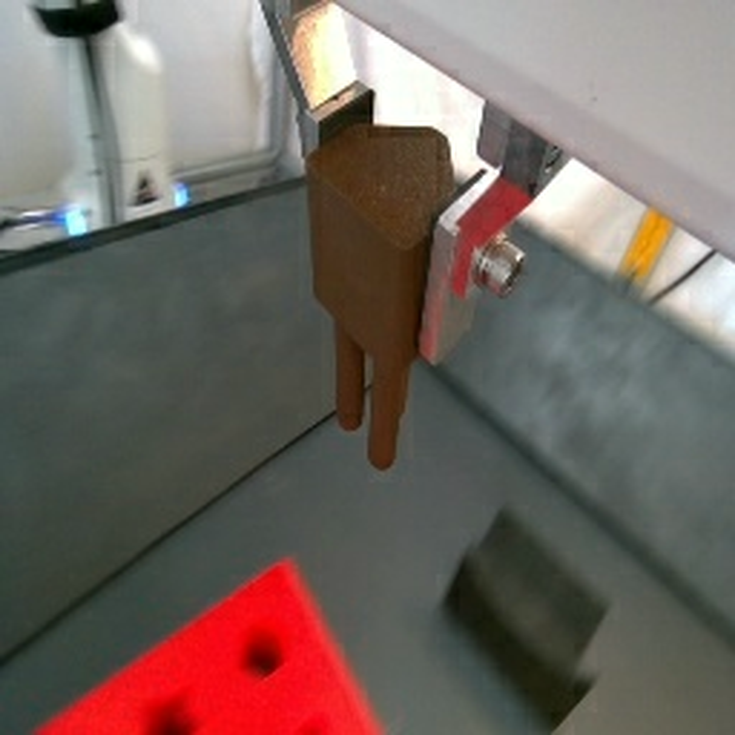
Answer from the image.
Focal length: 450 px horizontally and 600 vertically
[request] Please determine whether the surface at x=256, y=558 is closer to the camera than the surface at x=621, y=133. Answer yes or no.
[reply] No
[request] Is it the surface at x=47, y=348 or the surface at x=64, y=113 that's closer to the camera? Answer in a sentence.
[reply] Comparing the surface at x=47, y=348 with the surface at x=64, y=113, the nearer to the camera is the surface at x=47, y=348.
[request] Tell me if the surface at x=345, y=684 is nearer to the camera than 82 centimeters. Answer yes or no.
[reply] Yes
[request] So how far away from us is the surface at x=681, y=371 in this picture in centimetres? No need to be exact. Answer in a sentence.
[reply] Looking through the camera, the surface at x=681, y=371 is about 54 centimeters away.
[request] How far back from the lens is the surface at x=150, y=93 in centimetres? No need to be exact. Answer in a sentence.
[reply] Along the camera's viewing axis, the surface at x=150, y=93 is 53 centimeters out.
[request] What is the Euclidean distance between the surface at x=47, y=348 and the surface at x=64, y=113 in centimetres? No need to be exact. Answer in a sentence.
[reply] The actual distance between the surface at x=47, y=348 and the surface at x=64, y=113 is close to 53 centimeters.
